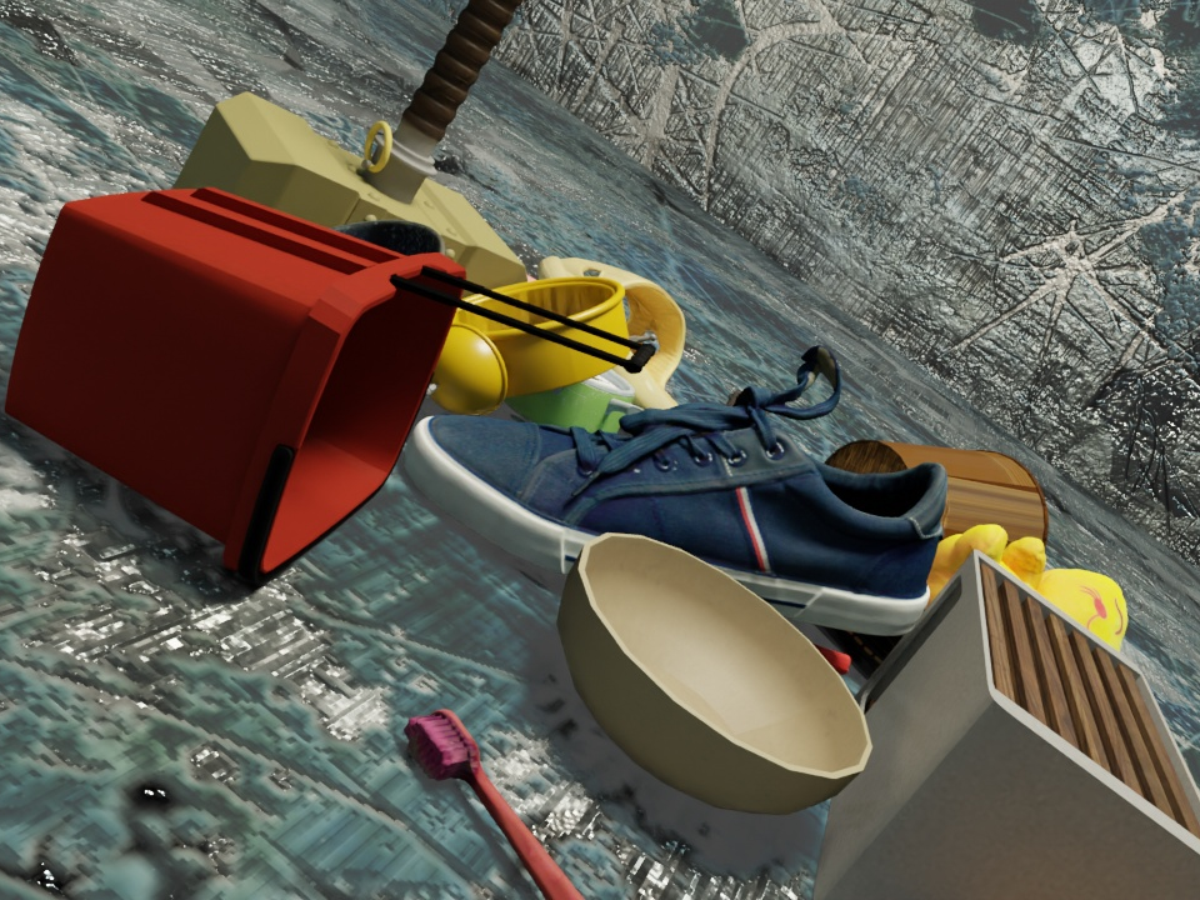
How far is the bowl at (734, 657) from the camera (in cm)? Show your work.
Edge pixels: (567, 575), (854, 779)
Actual size across the view ≈ 15.4 cm
Apparent size = sqrt((854 - 567)^2 + (779 - 575)^2) = 352 px
Focal length ≈ 1150 px
Distance = focal length * actual size / apparent size = 1150 * 15.4 / 352 = 50.3 cm
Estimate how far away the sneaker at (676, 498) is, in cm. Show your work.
Edge pixels: (413, 427), (946, 506)
Actual size across the view ≈ 28.4 cm
Apparent size = sqrt((946 - 413)^2 + (506 - 427)^2) = 539 px
Distance = focal length * actual size / apparent size = 1150 * 28.4 / 539 = 60.6 cm
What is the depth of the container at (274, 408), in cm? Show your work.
Edge pixels: (39, 265), (402, 450)
Actual size across the view ≈ 16.0 cm
Apparent size = sqrt((402 - 39)^2 + (450 - 265)^2) = 407 px
Distance = focal length * actual size / apparent size = 1150 * 16.0 / 407 = 45.2 cm
